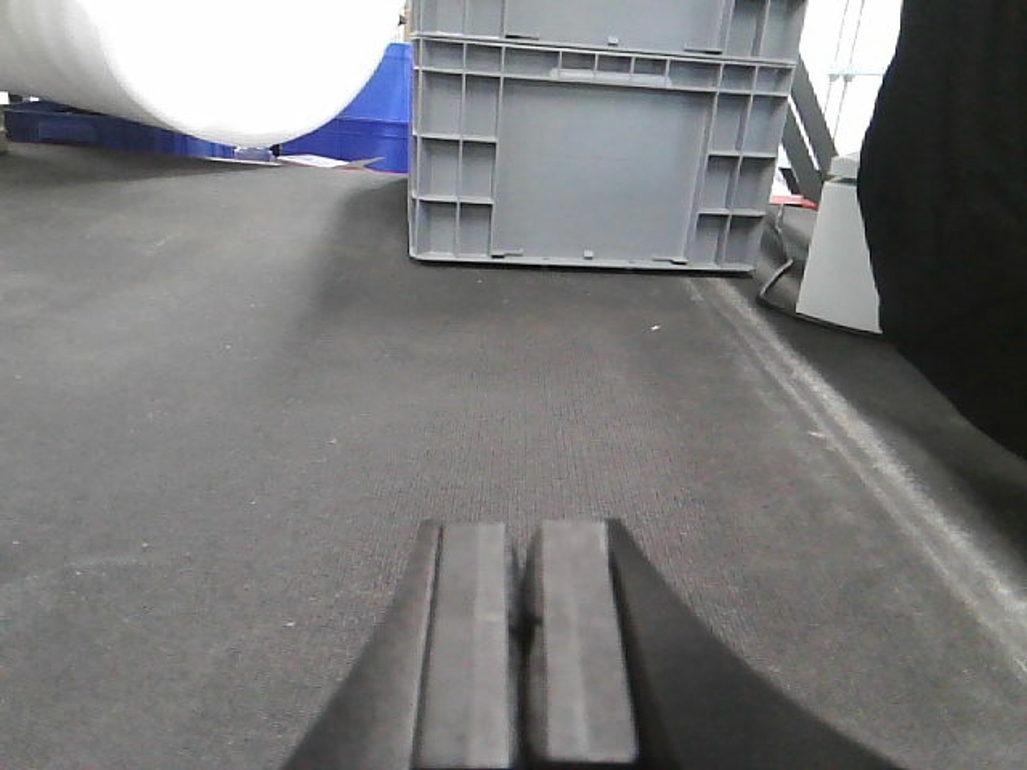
### In a left-to-right scan of the image, is the white foam roll met before or after the midpoint?
[1] after
[2] before
[2] before

### Compared with panning right, does panning the camera left carry more or less chance of the white foam roll blocking the middle of the view?
[1] more
[2] less
[1] more

